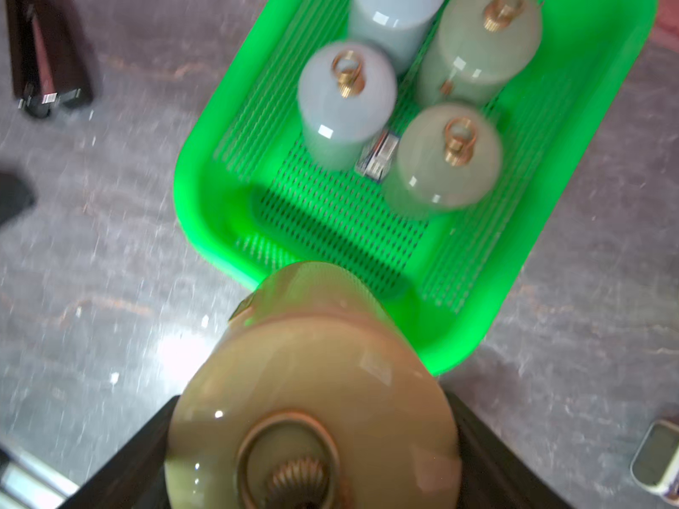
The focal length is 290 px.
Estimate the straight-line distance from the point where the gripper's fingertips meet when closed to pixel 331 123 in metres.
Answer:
0.197

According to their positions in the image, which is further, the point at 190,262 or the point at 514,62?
the point at 190,262

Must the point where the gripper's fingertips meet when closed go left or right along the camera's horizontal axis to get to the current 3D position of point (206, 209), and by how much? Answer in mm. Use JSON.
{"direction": "left", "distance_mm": 100}

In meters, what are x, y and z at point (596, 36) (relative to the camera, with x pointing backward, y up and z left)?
(-0.266, 0.173, -0.216)

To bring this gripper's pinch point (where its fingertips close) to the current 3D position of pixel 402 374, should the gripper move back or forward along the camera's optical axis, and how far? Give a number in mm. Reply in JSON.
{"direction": "back", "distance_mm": 21}

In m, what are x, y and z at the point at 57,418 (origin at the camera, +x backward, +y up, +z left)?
(-0.285, -0.169, 0.312)

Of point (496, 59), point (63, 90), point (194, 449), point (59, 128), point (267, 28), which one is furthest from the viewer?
point (59, 128)

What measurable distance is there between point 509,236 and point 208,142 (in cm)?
24.4

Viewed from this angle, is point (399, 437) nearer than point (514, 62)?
Yes

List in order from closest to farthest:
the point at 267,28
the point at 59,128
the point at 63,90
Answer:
the point at 267,28 < the point at 63,90 < the point at 59,128

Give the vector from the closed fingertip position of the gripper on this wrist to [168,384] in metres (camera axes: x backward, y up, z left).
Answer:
(-0.201, -0.084, 0.179)

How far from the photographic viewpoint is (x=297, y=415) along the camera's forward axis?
2.53 inches

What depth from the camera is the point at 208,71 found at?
1.022ft

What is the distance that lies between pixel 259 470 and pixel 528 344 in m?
0.347

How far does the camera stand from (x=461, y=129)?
0.229 meters

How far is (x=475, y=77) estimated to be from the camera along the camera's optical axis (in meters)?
0.248

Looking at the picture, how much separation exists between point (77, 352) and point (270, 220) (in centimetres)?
25.6

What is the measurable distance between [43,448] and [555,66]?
0.649 meters

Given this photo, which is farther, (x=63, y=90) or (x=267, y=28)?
(x=63, y=90)

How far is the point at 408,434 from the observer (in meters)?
0.073

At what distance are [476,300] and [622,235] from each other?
0.234 metres

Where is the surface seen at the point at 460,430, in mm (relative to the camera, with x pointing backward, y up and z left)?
(-88, -47, -34)

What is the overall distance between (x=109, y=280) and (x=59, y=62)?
0.226 meters

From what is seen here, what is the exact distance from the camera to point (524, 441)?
327 millimetres

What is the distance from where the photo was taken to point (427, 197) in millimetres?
235

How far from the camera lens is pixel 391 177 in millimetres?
265

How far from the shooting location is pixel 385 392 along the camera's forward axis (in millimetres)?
71
